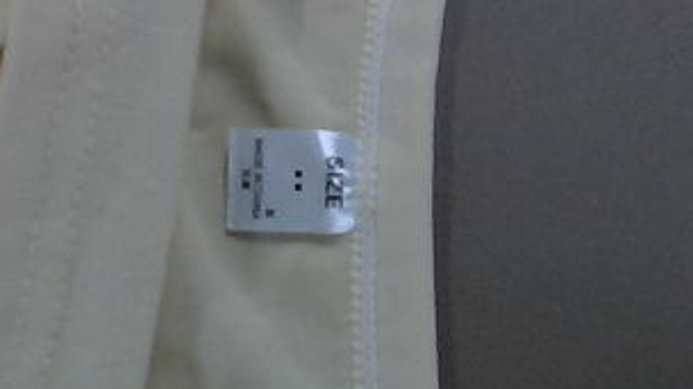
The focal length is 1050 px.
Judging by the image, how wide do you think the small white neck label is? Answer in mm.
The small white neck label: about 24 mm.
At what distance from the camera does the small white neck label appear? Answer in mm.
The depth is 204 mm.
